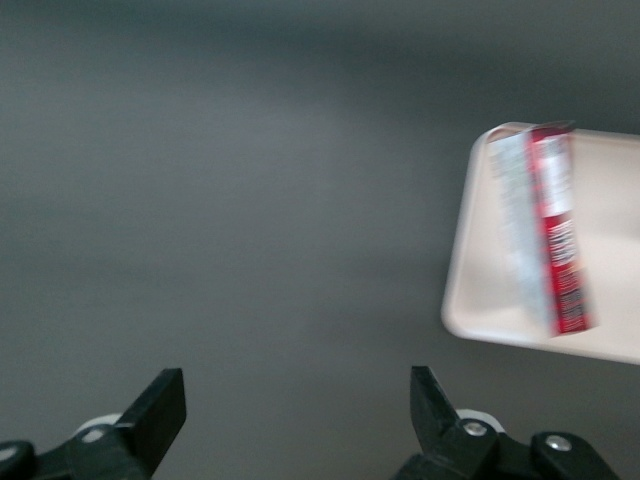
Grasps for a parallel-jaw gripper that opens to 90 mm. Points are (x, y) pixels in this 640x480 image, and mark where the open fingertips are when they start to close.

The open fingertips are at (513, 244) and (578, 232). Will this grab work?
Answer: Yes

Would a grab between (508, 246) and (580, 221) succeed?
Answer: Yes

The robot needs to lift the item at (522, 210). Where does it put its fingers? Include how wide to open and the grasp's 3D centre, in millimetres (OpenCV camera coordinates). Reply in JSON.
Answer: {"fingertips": [[511, 230], [577, 229]], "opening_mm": 67, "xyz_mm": [234, -16, 409]}

